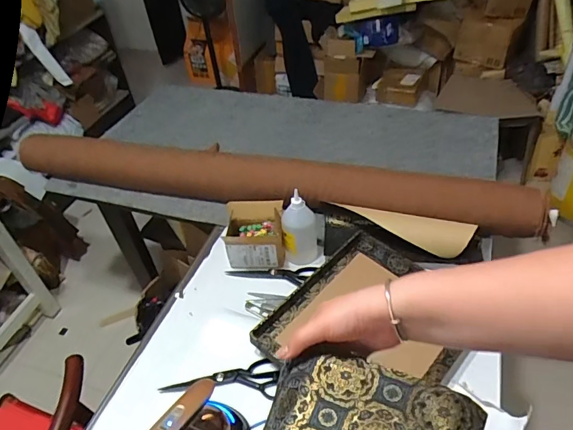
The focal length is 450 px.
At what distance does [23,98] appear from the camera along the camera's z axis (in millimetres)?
2087

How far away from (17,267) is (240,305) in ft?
3.841

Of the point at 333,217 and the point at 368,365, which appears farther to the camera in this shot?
the point at 333,217

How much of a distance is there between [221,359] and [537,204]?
76.0cm

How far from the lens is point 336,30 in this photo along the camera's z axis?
232.4cm

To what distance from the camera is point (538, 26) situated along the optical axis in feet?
7.001

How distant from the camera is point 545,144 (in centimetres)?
203.1

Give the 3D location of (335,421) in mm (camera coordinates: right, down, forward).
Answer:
(47, 199, 428)

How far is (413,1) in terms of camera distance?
2017 mm

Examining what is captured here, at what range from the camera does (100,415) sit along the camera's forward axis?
31.99 inches

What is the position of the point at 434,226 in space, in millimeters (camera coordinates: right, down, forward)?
(345, 28, 1044)

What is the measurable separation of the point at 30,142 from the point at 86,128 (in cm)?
114.6

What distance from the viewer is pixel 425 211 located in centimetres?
104.3

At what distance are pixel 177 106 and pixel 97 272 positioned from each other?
36.56 inches

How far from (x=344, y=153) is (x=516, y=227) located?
1.891ft

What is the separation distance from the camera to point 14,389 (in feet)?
5.354

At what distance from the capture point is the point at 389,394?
0.444 m

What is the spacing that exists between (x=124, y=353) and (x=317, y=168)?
1109 millimetres

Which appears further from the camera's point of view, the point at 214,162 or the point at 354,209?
the point at 214,162

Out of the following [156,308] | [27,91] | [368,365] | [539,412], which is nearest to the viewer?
[368,365]

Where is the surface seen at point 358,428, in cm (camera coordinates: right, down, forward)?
(6.8, 20.2, 42.2)

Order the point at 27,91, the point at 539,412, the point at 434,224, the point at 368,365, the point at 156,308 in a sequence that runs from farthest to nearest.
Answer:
1. the point at 27,91
2. the point at 156,308
3. the point at 434,224
4. the point at 539,412
5. the point at 368,365

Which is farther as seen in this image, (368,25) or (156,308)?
(368,25)
